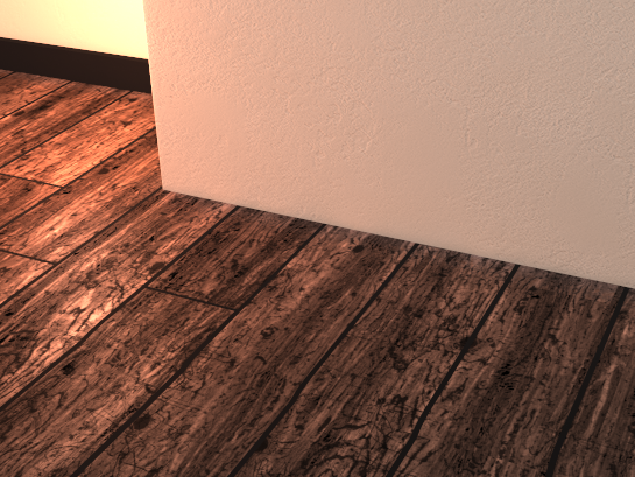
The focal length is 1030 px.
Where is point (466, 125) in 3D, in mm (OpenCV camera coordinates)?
(281, -214, 1966)

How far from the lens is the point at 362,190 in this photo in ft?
7.05

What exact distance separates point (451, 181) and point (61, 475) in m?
0.94

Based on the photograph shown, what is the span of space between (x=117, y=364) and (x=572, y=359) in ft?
2.60

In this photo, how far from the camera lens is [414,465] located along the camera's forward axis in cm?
157

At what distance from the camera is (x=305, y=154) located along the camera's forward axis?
2.16m

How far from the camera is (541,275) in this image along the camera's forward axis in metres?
2.04

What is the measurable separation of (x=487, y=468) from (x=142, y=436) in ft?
1.77

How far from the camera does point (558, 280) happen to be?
2.03m

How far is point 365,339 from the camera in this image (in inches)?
73.1

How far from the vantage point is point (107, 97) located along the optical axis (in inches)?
115

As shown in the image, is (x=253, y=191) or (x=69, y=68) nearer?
(x=253, y=191)

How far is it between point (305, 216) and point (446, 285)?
1.27 ft

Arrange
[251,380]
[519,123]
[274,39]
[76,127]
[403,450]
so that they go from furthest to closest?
1. [76,127]
2. [274,39]
3. [519,123]
4. [251,380]
5. [403,450]

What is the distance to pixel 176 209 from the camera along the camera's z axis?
7.56ft

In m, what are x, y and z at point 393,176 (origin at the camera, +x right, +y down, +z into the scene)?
(0.15, -0.13, 2.10)

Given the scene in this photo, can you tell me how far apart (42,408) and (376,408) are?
0.55 metres

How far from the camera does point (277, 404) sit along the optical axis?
1.70 metres

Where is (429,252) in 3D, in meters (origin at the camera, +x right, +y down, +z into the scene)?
(0.23, 0.03, 2.12)

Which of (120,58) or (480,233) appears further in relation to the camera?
(120,58)

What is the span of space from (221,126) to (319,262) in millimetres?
379

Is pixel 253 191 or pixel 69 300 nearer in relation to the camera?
pixel 69 300

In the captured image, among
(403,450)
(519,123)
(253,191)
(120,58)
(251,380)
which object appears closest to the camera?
(403,450)
